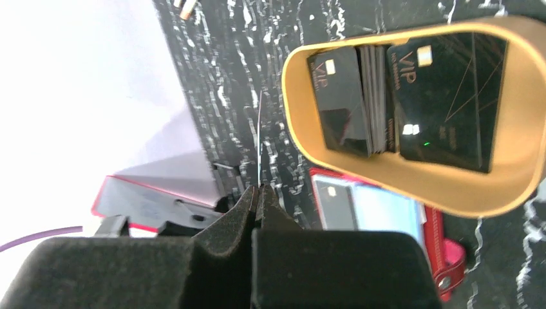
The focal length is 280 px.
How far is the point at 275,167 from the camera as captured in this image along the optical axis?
0.432 meters

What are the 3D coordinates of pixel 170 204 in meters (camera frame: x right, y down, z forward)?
(-0.232, 0.106, 0.629)

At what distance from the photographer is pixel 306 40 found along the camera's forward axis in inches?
10.78

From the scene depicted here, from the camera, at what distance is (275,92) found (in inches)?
14.03

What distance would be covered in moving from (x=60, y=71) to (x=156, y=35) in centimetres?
23.5

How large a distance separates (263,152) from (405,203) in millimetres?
254

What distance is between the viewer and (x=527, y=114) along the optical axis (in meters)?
0.147

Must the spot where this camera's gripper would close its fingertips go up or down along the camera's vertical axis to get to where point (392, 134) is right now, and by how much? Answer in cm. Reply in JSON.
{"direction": "up", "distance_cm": 3.5}

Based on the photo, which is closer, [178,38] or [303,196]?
[303,196]

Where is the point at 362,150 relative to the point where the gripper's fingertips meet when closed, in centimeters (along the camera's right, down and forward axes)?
(8.0, -2.3, 7.7)

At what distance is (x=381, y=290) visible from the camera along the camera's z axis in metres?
0.029

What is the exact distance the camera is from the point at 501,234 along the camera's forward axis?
7.28 inches

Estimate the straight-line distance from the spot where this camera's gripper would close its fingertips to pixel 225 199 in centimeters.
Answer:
60.0

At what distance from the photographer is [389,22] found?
197 millimetres

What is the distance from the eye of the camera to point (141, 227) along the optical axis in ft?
1.272

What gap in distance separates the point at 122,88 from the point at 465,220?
0.742 m

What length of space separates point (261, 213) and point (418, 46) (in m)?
0.153

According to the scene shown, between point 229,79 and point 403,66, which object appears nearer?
point 403,66

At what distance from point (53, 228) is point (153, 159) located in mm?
274

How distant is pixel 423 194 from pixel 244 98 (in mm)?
317

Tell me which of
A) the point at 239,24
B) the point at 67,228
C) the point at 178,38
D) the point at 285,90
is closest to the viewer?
the point at 285,90

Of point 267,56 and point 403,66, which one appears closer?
point 403,66

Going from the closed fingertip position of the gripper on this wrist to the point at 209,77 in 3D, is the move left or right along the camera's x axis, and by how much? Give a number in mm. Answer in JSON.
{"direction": "left", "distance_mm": 113}

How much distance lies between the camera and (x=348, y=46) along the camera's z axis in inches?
7.85

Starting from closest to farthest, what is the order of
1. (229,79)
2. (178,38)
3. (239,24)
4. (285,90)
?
(285,90), (239,24), (229,79), (178,38)

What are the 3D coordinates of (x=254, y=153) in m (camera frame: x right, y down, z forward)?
(-0.033, -0.007, 0.483)

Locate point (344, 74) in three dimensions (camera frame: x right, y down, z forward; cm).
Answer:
(5.4, -6.4, 21.4)
